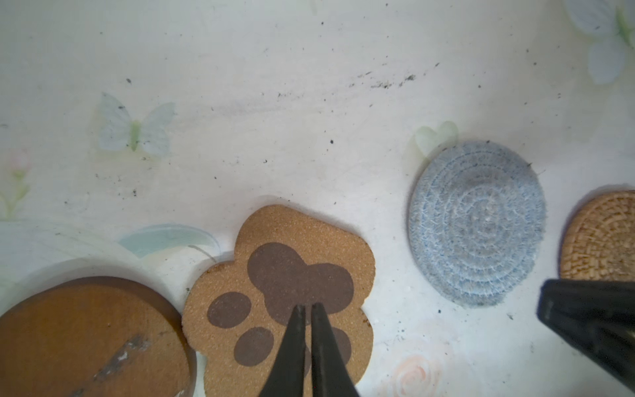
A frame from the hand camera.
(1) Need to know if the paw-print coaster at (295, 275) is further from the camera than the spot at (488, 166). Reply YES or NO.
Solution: NO
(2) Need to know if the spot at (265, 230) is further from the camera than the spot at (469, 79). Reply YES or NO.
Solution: NO
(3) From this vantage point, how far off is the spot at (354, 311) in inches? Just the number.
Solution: 6
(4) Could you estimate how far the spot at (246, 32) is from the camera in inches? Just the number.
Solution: 6
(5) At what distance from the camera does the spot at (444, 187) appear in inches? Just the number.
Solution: 6
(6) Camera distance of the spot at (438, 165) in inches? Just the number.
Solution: 6
